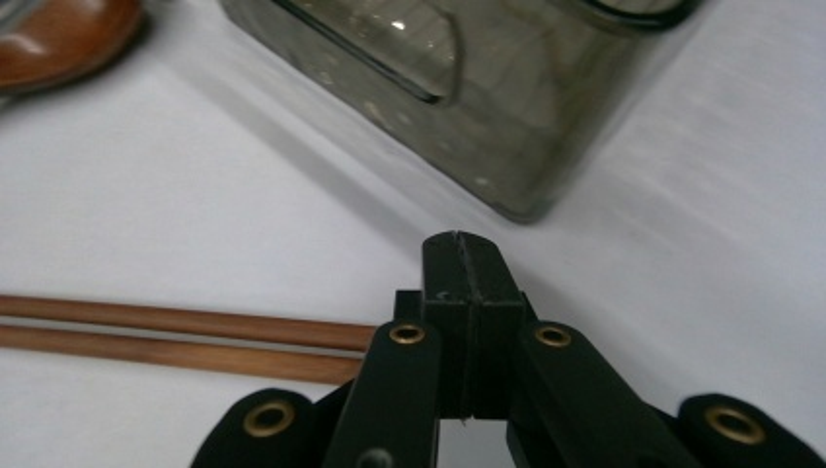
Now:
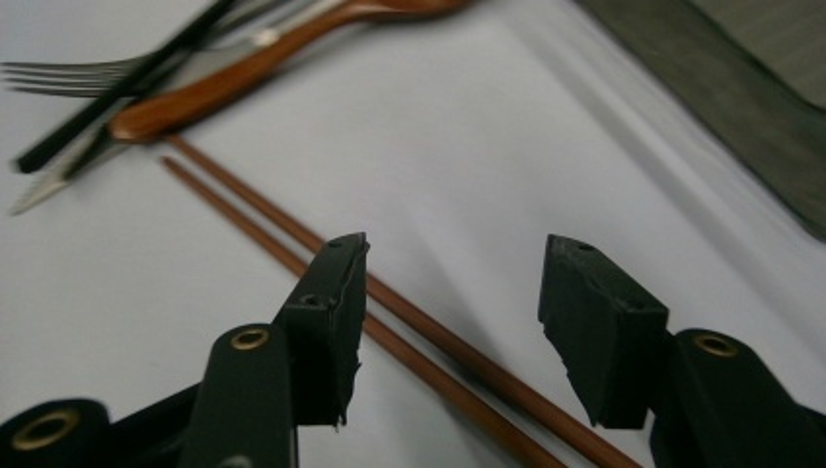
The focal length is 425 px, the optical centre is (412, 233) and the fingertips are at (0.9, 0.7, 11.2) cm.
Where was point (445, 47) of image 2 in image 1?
[102, 110]
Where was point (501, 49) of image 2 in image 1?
[168, 99]
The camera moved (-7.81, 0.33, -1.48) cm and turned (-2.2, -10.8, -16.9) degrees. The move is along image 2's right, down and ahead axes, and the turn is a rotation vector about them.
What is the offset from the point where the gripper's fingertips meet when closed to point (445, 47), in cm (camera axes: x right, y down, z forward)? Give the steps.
Same point in image 1: (102, 110)
Lens distortion: small
Without the rotation = (102, 110) rotated by (2.2, 10.8, 16.9) degrees = (252, 39)
Parallax in x = 252 - 445 = -193 px
Pixels from centre = 252 - 412 = -160 px
Depth = (focal length * move right - pixels from centre * move ahead) / parallax = (425 * (-7.81) - (-160) * (-1.48)) / (-193) = (-3319.25 - 236.8) / (-193) = -3556.05 / (-193) = 18.4 cm
Right of the camera = (x - centre x) * depth / focal length = (445 - 412) * 18.4 / 425 = 1.4 cm
Down from the camera = (y - centre y) * depth / focal length = (47 - 233) * 18.4 / 425 = -8.1 cm
Offset = (right, down, depth) - fingertips = (1.4, -8.1, 18.4) - (0.9, 0.7, 11.2) = (0.5, -8.8, 7.2) cm
Would closing now pinch that exact spot? no
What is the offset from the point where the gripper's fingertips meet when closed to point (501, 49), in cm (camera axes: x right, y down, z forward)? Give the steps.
Same point in image 1: (168, 99)
Lens distortion: small
Without the rotation = (168, 99) rotated by (2.2, 10.8, 16.9) degrees = (308, 41)
Parallax in x = 308 - 501 = -193 px
Pixels from centre = 308 - 412 = -104 px
Depth = (focal length * move right - pixels from centre * move ahead) / parallax = (425 * (-7.81) - (-104) * (-1.48)) / (-193) = (-3319.25 - 153.92) / (-193) = -3473.17 / (-193) = 18.0 cm
Right of the camera = (x - centre x) * depth / focal length = (501 - 412) * 18.0 / 425 = 3.8 cm
Down from the camera = (y - centre y) * depth / focal length = (49 - 233) * 18.0 / 425 = -7.8 cm
Offset = (right, down, depth) - fingertips = (3.8, -7.8, 18.0) - (0.9, 0.7, 11.2) = (2.9, -8.5, 6.8) cm
Would closing now pinch that exact spot? no
